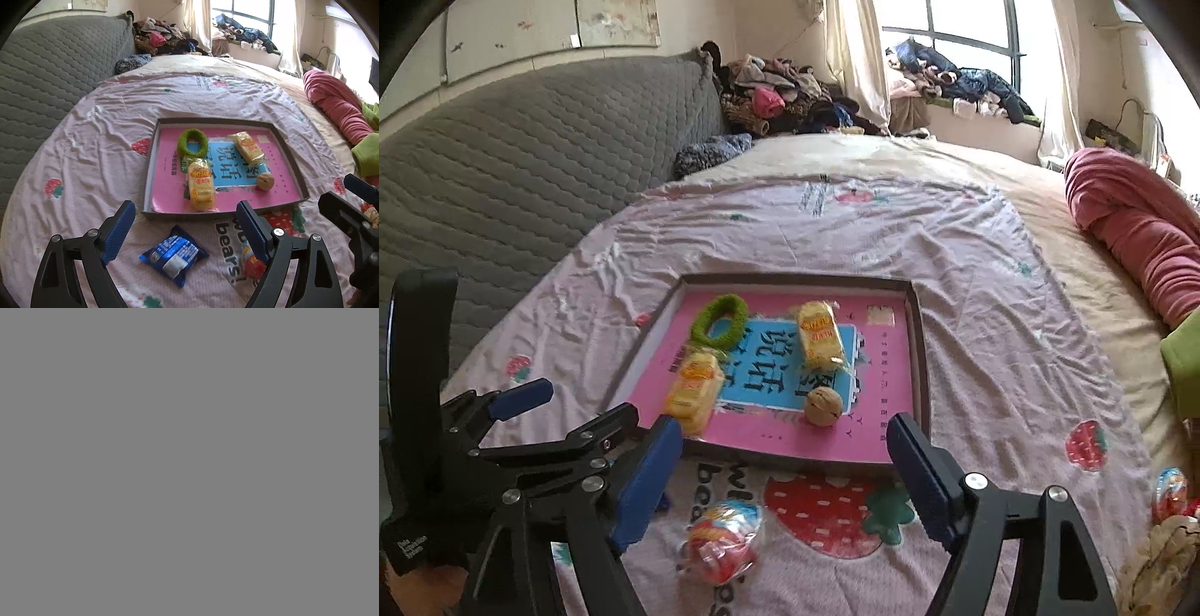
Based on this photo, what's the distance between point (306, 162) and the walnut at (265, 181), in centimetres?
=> Around 18.1 centimetres
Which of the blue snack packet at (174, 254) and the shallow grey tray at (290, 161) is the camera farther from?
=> The shallow grey tray
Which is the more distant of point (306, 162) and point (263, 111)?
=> Point (263, 111)
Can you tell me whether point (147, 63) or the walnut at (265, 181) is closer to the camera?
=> The walnut at (265, 181)
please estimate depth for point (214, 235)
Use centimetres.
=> Around 20.4 centimetres
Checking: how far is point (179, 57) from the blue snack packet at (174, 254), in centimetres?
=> Around 141.7 centimetres
